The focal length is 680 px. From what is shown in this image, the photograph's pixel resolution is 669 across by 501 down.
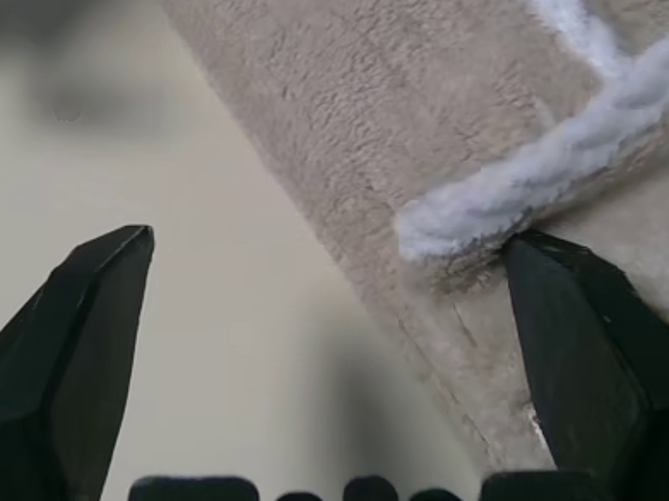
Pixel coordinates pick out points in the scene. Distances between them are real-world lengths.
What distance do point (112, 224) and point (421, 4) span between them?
11.4 cm

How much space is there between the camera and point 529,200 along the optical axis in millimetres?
135

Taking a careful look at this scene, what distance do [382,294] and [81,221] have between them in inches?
4.15

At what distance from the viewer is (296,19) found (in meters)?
0.207

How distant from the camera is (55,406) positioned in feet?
0.256

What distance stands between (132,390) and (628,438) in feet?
0.420

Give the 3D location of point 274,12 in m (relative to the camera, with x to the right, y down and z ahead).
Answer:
(-0.019, -0.076, 0.211)

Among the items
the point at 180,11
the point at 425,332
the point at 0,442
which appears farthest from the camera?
the point at 180,11

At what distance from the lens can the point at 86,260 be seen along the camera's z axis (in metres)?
0.102

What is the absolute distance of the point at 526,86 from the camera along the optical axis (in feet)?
0.566

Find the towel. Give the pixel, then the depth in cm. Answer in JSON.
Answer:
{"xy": [367, 38], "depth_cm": 19.4}

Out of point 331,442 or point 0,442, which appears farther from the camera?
point 331,442

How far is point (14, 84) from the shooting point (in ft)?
0.845

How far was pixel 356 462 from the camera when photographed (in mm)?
153

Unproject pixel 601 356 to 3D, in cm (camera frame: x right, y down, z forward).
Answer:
(3.4, 1.4, 9.4)

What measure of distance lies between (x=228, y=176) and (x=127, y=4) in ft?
0.357

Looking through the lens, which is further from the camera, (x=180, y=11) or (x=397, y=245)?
(x=180, y=11)

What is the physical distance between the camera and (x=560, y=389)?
0.349 feet
